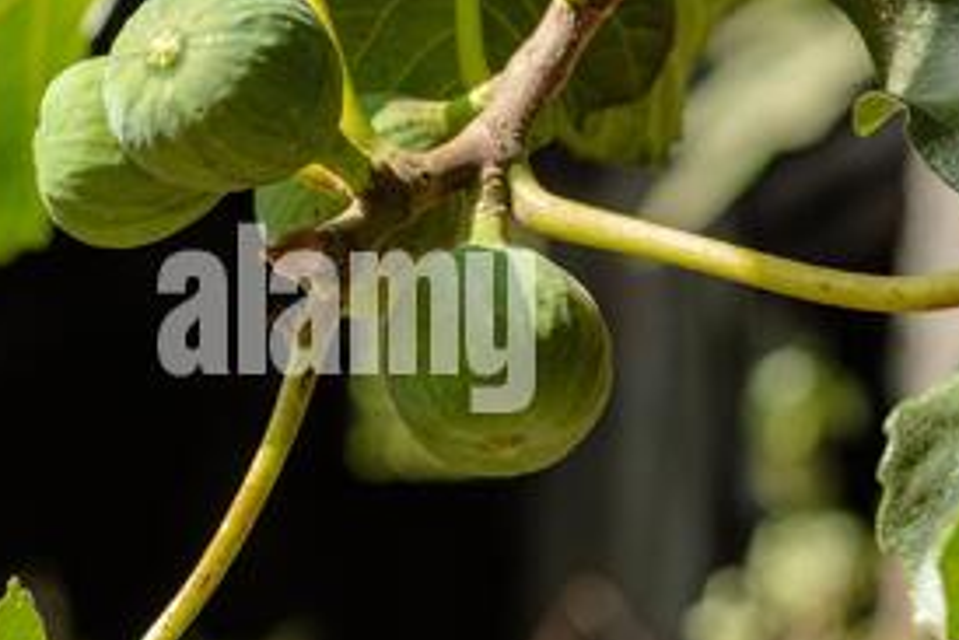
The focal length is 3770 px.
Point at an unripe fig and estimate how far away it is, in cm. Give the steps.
Pixel: (225, 85)
Edges: (106, 82), (341, 85)
Apparent span = √((341 − 106)² + (85 − 82)²) = 235 px
Physical span ≈ 3.5 cm
Depth = focal length × physical span / apparent span = 3770 × 3.5 / 235 = 56.1 cm
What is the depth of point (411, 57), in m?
0.701
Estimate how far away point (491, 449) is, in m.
0.574
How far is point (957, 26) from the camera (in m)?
0.608
